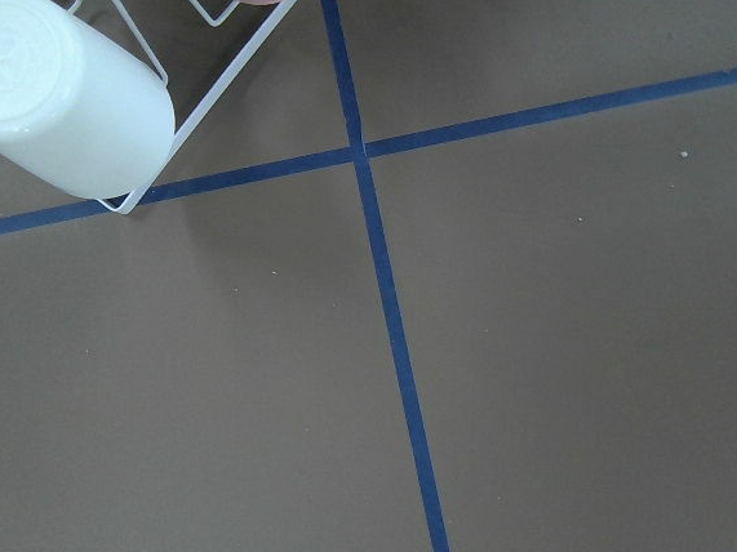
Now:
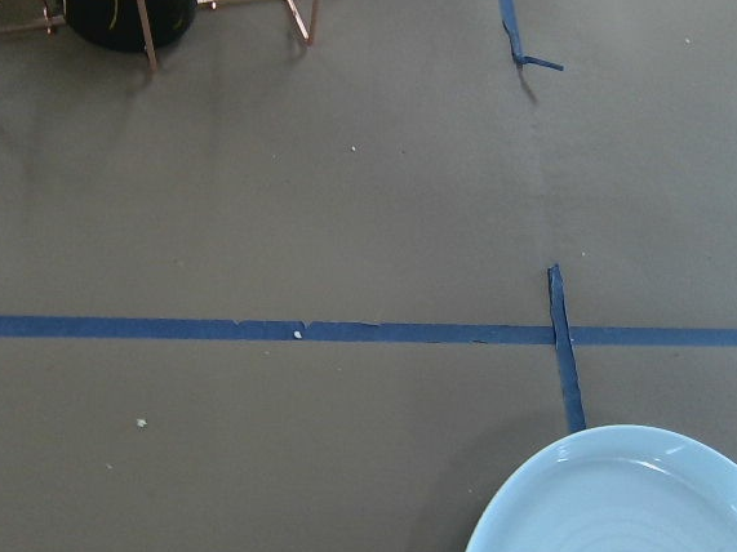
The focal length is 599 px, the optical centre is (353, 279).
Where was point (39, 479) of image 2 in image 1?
[627, 198]
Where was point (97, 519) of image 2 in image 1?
[670, 215]
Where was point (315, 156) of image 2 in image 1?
out of view
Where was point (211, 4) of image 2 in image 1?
out of view
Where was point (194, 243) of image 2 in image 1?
[676, 14]
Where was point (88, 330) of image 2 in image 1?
[624, 96]
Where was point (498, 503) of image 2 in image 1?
out of view
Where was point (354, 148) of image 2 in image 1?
out of view
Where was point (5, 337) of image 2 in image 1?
[573, 112]
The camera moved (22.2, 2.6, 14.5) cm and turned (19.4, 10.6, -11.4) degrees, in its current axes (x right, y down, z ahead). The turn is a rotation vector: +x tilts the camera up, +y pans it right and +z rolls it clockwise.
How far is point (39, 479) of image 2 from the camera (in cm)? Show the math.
Same point in image 1: (627, 198)
Lens distortion: small
Corrected for the turn = (627, 198) rotated by (-19.4, -10.6, 11.4) degrees = (497, 444)
Shift in x = 497 - 39 = 458 px
Pixels from centre = 497 - 353 = 144 px
Depth = (focal length * move right - pixels from centre * move ahead) / shift = (599 * 22.2 - 144 * 14.5) / 458 = (13297.8 - 2088) / 458 = 11209.8 / 458 = 24.5 cm
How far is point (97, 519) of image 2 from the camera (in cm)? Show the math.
Same point in image 1: (670, 215)
Lens distortion: small
Corrected for the turn = (670, 215) rotated by (-19.4, -10.6, 11.4) degrees = (534, 469)
Shift in x = 534 - 97 = 437 px
Pixels from centre = 534 - 353 = 181 px
Depth = (focal length * move right - pixels from centre * move ahead) / shift = (599 * 22.2 - 181 * 14.5) / 437 = (13297.8 - 2624.5) / 437 = 10673.3 / 437 = 24.4 cm
